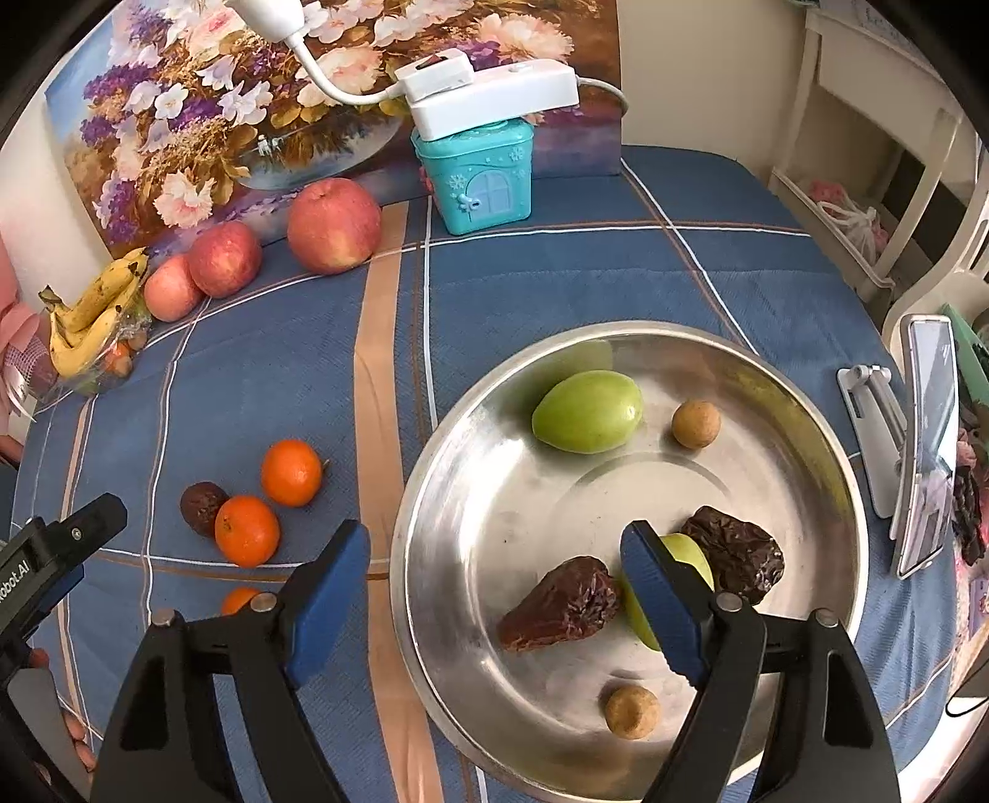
Of the two objects the teal toy house and the dark wrinkled fruit at (575, 600), which is shorter lengthwise in real life? The dark wrinkled fruit.
camera-relative depth of the teal toy house versus the dark wrinkled fruit at (575, 600): farther or closer? Farther.
Work out the camera-relative left/right, up/down and forward/back move that takes the green fruit at (592, 411) to the spot where the teal toy house at (479, 171) is. Left 5.2 centimetres / up 16.6 centimetres / forward 5.6 centimetres.
in the photo, does the dark wrinkled fruit at (575, 600) have to go down or up to get to the teal toy house? Up.
If the gripper fingers can only open to 2 centimetres, is the green fruit at (592, 411) too wide to fit between them? Yep.
